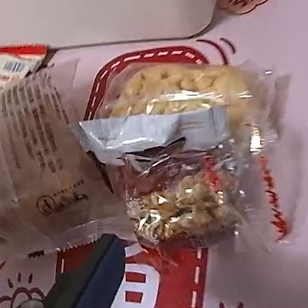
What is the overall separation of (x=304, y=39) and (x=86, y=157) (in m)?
0.172

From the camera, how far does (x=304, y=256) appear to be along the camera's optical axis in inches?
6.17

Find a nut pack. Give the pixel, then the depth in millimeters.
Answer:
(183, 199), 155 millimeters

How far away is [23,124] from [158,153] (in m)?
0.085

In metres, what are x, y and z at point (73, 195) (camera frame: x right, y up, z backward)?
(-0.044, -0.022, -0.182)

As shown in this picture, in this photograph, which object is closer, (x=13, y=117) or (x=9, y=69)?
(x=13, y=117)

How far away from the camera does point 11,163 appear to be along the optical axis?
18.5cm

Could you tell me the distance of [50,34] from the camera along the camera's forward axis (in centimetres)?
28.4

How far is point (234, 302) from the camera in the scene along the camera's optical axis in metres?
0.158

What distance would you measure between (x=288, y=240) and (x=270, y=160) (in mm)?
48

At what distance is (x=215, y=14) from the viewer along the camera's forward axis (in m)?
0.264

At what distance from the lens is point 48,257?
0.205m

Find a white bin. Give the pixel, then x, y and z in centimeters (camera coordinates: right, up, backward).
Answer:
[93, 7], at (-4.9, 10.9, -24.1)

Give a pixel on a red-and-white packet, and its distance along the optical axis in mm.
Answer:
[8,69], 293 mm

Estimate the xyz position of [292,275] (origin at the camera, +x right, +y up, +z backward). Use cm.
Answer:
(6.7, -6.2, -15.4)

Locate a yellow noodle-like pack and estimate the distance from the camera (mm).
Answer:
(183, 92), 194 mm

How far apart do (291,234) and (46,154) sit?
138mm

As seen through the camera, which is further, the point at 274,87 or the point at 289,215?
the point at 274,87

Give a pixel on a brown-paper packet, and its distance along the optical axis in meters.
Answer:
(25, 165), 0.184 meters

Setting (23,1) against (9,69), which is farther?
(9,69)

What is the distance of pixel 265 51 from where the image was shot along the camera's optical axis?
0.748 ft

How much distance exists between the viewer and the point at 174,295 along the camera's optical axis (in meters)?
0.170
